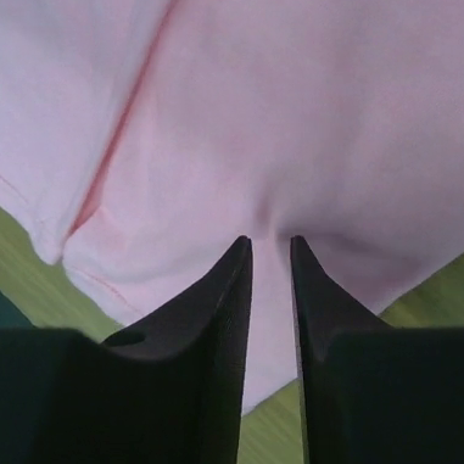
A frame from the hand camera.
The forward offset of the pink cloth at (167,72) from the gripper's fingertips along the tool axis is 0.05 metres.
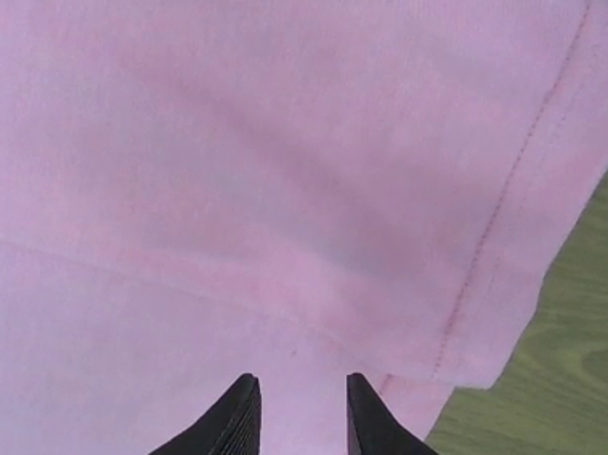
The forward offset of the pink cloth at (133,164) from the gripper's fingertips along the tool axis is 0.06 metres.
